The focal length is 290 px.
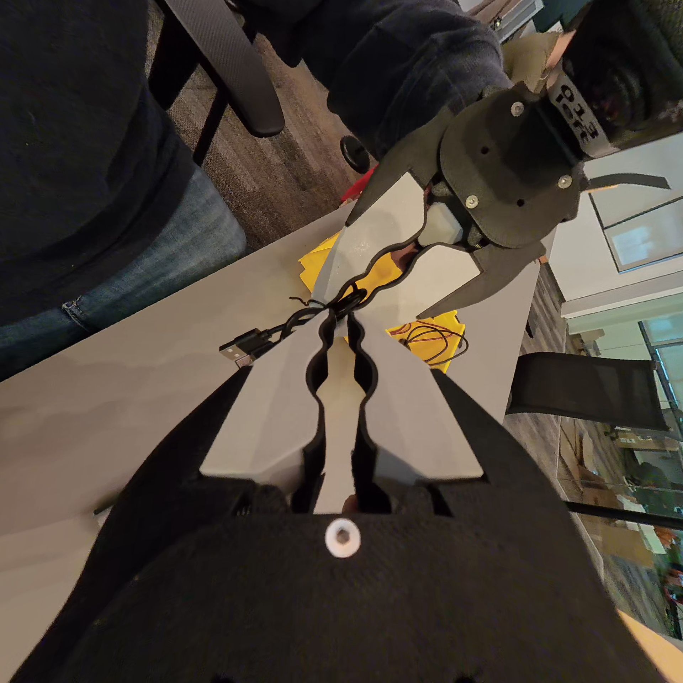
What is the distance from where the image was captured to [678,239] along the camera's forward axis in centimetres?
369.0

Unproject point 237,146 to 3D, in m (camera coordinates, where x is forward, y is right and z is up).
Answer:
(1.303, -0.475, 0.887)

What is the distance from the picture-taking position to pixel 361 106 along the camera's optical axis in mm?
244

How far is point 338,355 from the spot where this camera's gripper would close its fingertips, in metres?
0.335

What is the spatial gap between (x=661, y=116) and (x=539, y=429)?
3.494 m

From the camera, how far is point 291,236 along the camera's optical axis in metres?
0.480

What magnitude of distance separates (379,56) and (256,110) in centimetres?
24.1

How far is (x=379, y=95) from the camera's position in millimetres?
230

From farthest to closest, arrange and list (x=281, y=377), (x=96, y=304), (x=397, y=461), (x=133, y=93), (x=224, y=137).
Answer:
1. (x=224, y=137)
2. (x=96, y=304)
3. (x=133, y=93)
4. (x=281, y=377)
5. (x=397, y=461)

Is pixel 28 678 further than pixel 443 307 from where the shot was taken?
No

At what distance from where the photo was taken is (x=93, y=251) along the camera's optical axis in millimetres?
274

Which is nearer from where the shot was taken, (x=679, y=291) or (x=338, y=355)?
(x=338, y=355)

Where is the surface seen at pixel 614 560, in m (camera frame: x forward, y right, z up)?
(3.451, 3.292, -2.637)

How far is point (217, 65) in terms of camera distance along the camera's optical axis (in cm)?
35.4

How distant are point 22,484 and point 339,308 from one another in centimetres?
30.0

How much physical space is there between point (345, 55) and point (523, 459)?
30.9 cm

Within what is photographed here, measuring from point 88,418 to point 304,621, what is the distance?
0.326 m

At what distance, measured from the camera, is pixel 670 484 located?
433.3 centimetres

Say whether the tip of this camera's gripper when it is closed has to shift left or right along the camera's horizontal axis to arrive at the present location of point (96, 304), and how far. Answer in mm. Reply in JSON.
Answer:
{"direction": "left", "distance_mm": 268}

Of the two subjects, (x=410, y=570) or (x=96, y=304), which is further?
(x=96, y=304)

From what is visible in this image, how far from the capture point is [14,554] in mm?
223

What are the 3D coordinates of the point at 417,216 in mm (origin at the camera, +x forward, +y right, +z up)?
(148, 39, 65)

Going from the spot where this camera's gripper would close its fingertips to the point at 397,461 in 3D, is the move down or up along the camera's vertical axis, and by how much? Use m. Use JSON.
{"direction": "down", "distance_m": 0.043}

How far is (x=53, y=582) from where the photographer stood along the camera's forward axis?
23.2 centimetres

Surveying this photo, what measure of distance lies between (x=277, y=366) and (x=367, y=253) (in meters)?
0.088

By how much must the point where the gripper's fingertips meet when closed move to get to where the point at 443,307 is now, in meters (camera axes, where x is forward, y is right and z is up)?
(0.004, 0.055, 0.004)

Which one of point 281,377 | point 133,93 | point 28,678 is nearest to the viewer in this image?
point 28,678
